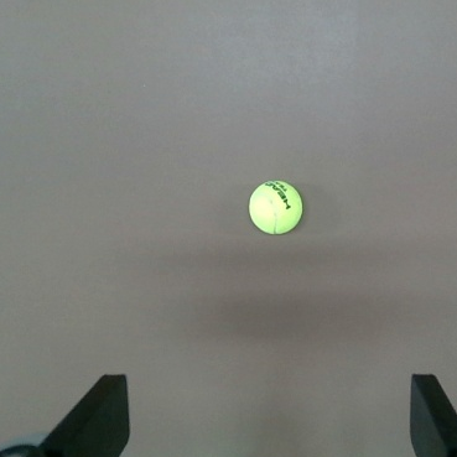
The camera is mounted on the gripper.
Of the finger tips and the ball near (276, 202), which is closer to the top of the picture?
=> the ball near (276, 202)
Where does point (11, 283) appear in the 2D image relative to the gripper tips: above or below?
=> above
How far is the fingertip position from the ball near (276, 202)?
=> 0.420 m
